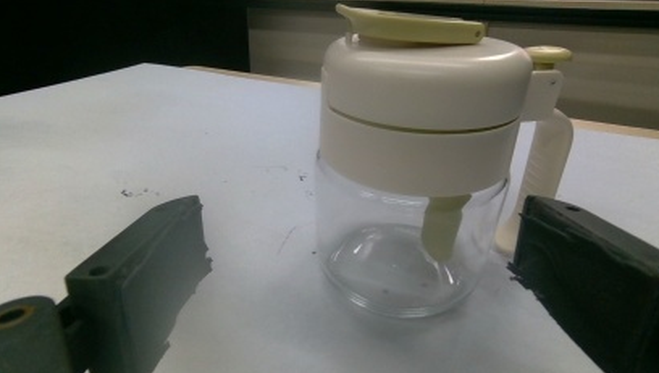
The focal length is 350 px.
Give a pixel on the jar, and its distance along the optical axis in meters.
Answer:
(417, 180), 0.124 meters

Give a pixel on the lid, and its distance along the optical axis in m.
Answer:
(425, 86), 0.110 m

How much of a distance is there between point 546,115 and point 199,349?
179 millimetres

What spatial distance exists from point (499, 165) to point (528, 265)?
0.169 feet

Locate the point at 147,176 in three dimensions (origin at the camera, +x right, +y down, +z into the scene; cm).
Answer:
(-14.4, -0.8, 27.5)

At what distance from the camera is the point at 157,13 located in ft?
2.971

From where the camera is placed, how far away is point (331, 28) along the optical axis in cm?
126.7

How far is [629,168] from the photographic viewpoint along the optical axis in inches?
11.56

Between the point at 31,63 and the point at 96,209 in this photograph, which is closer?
the point at 96,209

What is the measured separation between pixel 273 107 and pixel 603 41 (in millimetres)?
1260

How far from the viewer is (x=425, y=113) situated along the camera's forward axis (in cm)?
11.3

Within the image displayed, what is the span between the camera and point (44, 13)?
0.702 metres

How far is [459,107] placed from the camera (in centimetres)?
11.2

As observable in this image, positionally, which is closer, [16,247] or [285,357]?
[285,357]

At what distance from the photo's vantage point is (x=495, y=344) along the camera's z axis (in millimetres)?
152

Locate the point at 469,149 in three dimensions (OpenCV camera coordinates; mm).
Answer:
(47, -13, 119)

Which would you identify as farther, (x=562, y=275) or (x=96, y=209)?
(x=96, y=209)

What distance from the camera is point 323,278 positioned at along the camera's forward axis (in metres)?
0.185

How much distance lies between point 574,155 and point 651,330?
0.996ft
